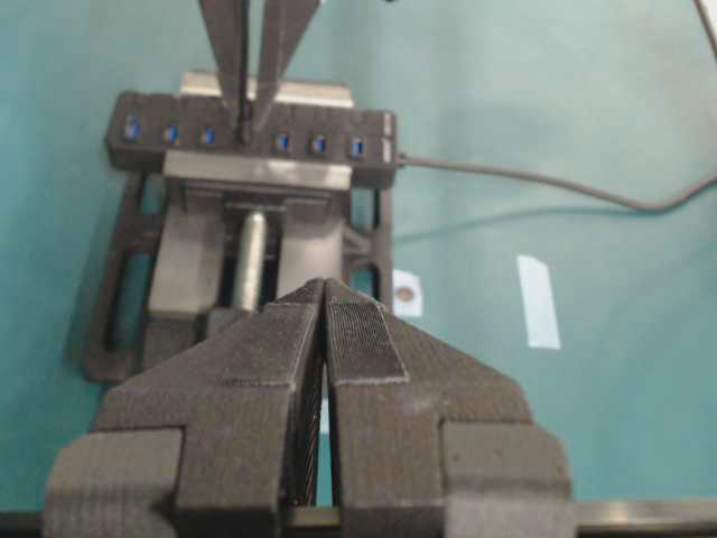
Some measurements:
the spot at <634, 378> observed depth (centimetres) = 39.0
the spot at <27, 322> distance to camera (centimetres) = 37.3
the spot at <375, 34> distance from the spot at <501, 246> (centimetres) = 19.9
